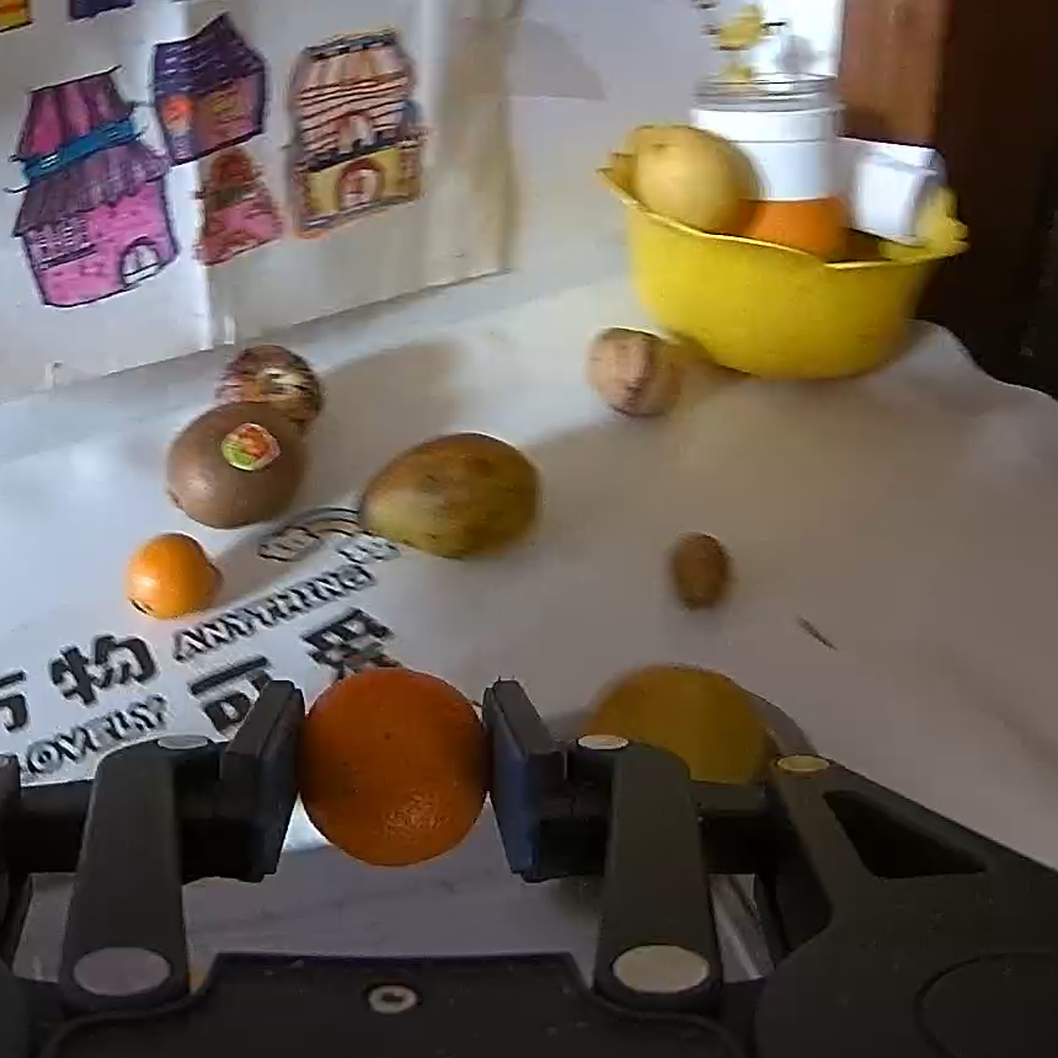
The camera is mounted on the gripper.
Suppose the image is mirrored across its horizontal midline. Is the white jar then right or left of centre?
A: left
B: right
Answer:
B
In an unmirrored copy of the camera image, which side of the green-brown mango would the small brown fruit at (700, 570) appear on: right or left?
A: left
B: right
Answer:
B
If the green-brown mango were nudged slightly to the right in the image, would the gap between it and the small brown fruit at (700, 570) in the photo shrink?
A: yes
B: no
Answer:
A
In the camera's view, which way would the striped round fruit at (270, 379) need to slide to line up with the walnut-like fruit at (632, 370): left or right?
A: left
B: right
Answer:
B
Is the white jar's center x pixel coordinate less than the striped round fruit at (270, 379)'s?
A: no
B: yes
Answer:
A
